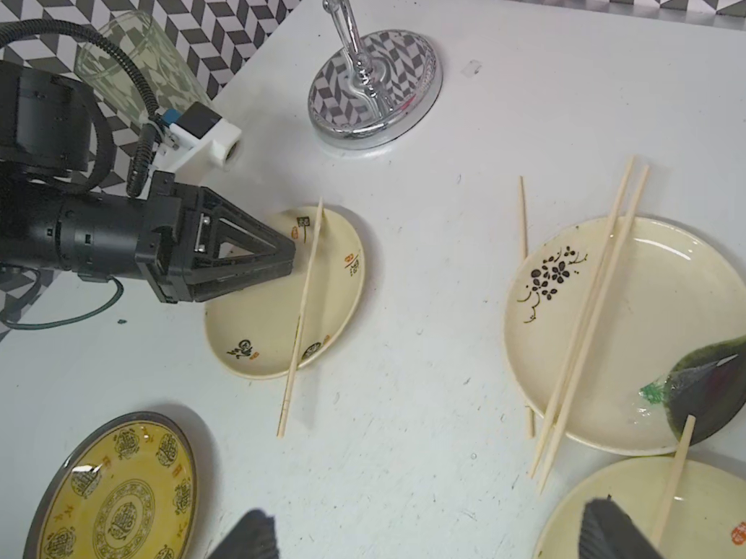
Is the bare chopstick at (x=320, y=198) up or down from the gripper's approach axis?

Go down.

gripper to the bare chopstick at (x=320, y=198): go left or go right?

Easy: left.

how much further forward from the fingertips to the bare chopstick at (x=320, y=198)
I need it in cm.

Around 37.0cm to go.

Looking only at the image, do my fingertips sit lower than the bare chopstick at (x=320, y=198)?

Yes.

